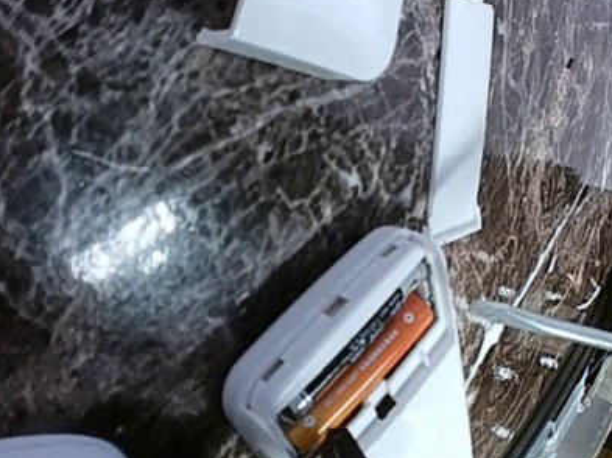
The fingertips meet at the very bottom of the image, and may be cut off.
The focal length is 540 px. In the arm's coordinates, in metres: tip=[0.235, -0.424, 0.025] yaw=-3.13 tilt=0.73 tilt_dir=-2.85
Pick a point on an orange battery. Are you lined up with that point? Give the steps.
Orange battery: at (358, 377)
Spot straight below the gripper: (270, 452)
Gap right in the image ≈ 0.019 m
Gap up in the image ≈ 0.011 m
Image right, in the arm's axes = (cos(yaw), sin(yaw)) = (cos(-3.13), sin(-3.13)) = (-1.000, -0.012)
Image up, in the arm's axes = (-sin(yaw), cos(yaw)) = (0.012, -1.000)
Move = gap right × image right + gap up × image up = 0.019 × (-1.000, -0.012) + 0.011 × (0.012, -1.000) = (-0.019, -0.011) m
Goal = tip + move = (0.235, -0.424) + (-0.019, -0.011) = (0.216, -0.435) m
Distance to move = √((-0.019)² + (-0.011)²) = 0.022 m
Lined up (within 0.02 m)? 0.022 ≥ 0.02, so no
